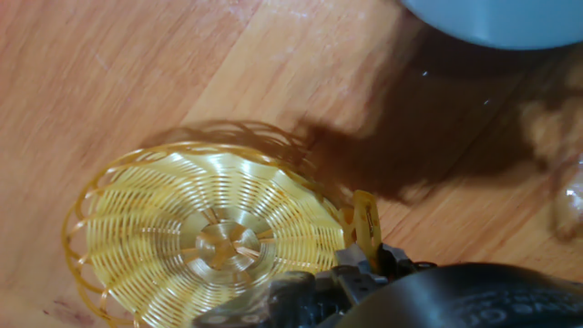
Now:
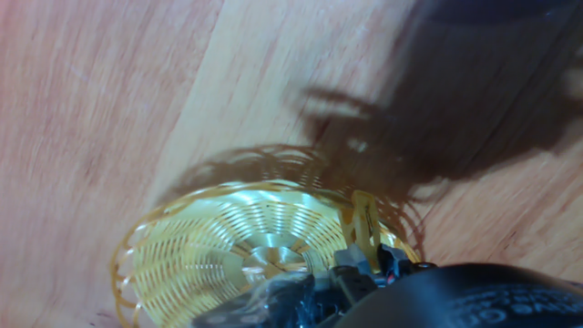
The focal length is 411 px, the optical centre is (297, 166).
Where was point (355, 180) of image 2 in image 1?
[331, 195]
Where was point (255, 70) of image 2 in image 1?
[262, 85]
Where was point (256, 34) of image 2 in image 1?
[269, 54]
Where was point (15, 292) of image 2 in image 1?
out of view
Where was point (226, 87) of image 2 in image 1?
[234, 95]
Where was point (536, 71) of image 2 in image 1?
[490, 122]
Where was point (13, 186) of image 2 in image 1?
[4, 158]
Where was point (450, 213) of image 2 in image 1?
[408, 236]
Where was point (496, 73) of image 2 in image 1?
[460, 119]
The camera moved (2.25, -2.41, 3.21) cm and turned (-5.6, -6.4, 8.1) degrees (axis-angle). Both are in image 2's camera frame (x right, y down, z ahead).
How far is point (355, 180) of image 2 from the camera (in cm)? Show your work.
Same point in image 1: (331, 195)
Lens distortion: small
Corrected for the turn = (331, 195) rotated by (5.6, 6.4, -8.1) degrees = (379, 147)
Shift in y = 147 - 180 = -33 px
Pixels from centre = 147 - 166 = -19 px
Depth = (focal length * move down - pixels from centre * move ahead) / shift = (411 * (-2.41) - (-19) * 3.21) / (-33) = (-990.51 - (-60.99)) / (-33) = -929.52 / (-33) = 28.2 cm
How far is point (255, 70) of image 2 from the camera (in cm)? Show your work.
Same point in image 1: (262, 85)
Lens distortion: small
Corrected for the turn = (262, 85) rotated by (5.6, 6.4, -8.1) degrees = (293, 46)
Shift in x = 293 - 255 = 38 px
Pixels from centre = 293 - 297 = -4 px
Depth = (focal length * move right - pixels from centre * move ahead) / shift = (411 * 2.25 - (-4) * 3.21) / 38 = (924.75 - (-12.84)) / 38 = 937.59 / 38 = 24.7 cm
